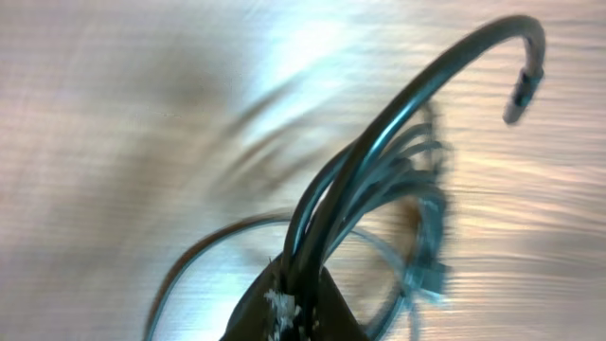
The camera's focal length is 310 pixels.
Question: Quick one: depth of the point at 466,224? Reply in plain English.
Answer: I'd estimate 200 millimeters.

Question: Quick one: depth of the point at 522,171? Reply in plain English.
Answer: I'd estimate 200 millimeters.

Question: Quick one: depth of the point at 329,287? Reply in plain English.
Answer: I'd estimate 75 millimeters.

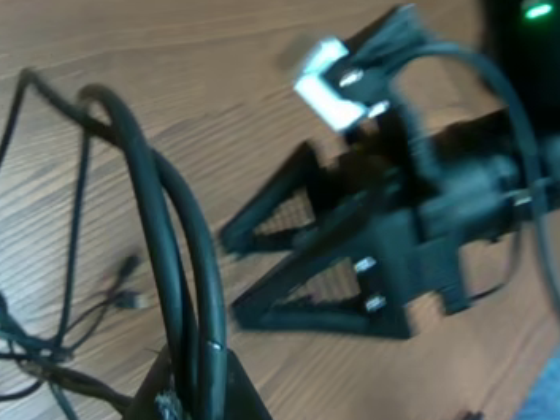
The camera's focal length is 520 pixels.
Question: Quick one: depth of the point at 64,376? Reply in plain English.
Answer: I'd estimate 413 millimeters.

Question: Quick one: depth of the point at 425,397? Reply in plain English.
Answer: I'd estimate 677 millimeters.

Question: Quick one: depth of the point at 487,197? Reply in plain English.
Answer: I'd estimate 243 millimeters.

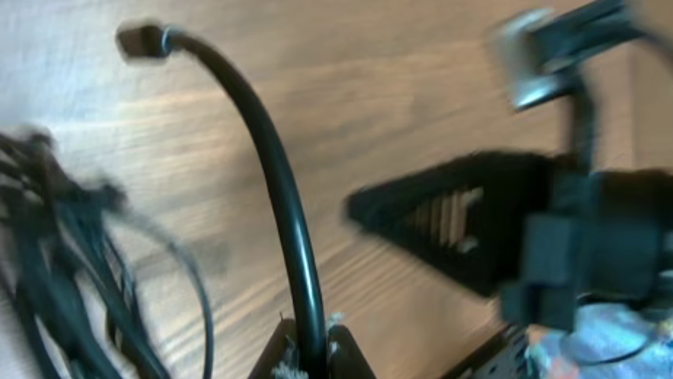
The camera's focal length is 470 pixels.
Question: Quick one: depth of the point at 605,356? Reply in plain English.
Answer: I'd estimate 1009 millimeters.

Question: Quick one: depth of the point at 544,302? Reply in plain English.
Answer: I'd estimate 183 millimeters.

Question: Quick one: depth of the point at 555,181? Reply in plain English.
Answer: I'd estimate 175 millimeters.

